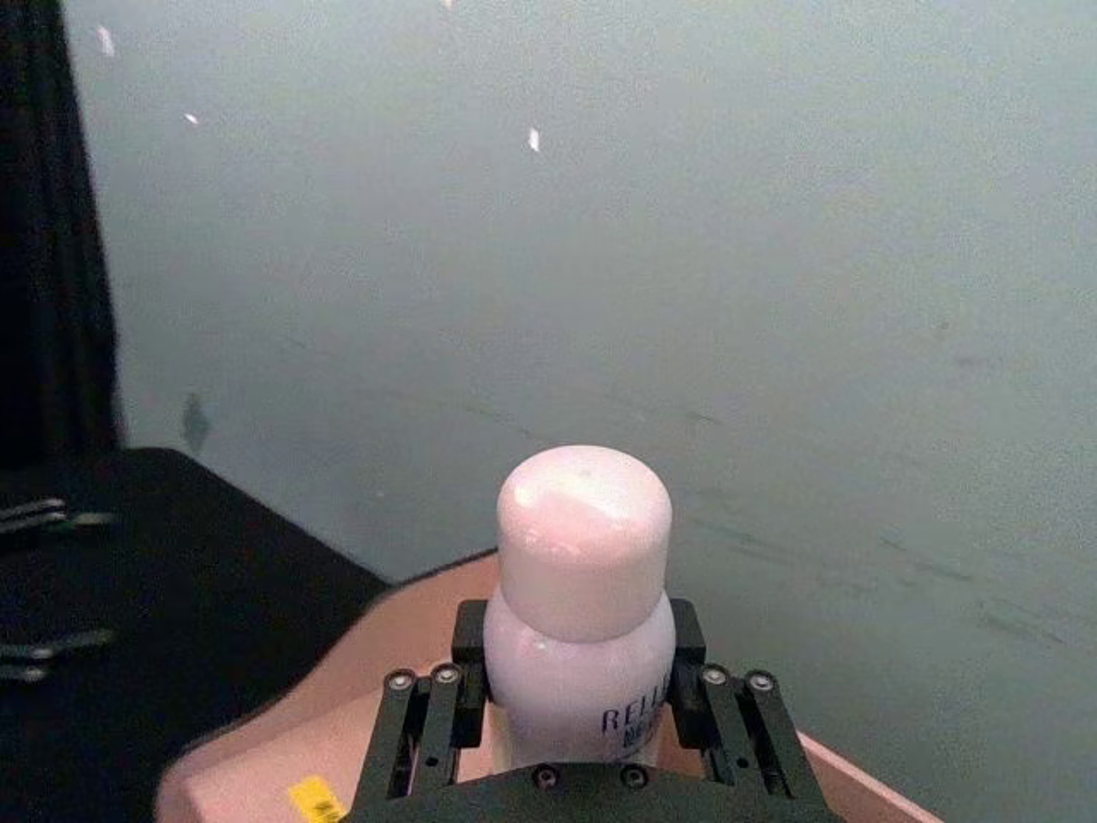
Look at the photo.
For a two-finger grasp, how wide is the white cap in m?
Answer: 0.031
